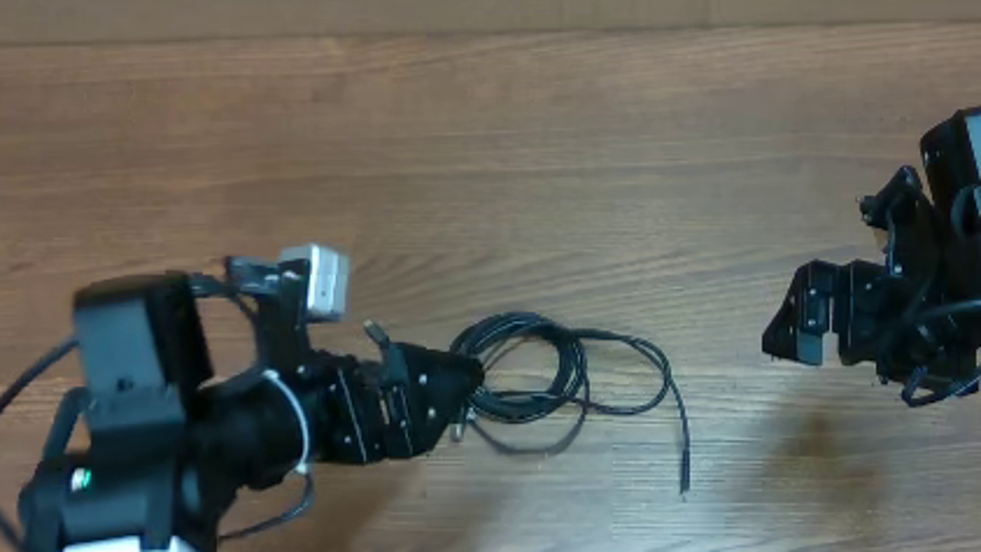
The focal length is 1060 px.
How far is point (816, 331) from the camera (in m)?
0.689
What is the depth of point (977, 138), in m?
0.593
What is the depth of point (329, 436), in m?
0.626
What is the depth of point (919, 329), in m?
0.656
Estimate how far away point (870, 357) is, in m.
0.675
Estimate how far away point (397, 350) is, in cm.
60.7
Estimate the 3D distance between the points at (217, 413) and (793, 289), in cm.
36.9
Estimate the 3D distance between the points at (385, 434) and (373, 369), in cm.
12.0
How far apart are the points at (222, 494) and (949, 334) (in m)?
0.422
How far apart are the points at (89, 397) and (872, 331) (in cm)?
45.5
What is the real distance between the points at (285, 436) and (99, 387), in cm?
10.4
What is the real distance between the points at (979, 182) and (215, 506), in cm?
44.2
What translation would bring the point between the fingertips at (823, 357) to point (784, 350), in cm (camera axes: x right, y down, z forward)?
-3.8, -0.3, -5.7
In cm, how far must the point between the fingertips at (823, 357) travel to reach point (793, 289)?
9.1
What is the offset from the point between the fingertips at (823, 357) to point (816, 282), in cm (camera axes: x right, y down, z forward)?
-2.2, -4.6, -8.8
